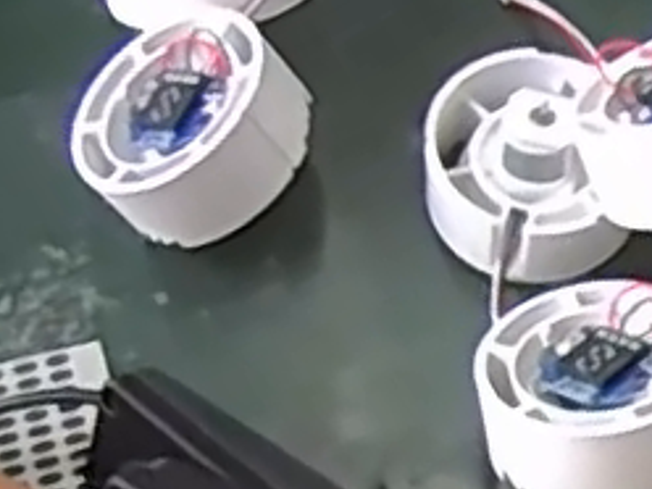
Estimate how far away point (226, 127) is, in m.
0.343
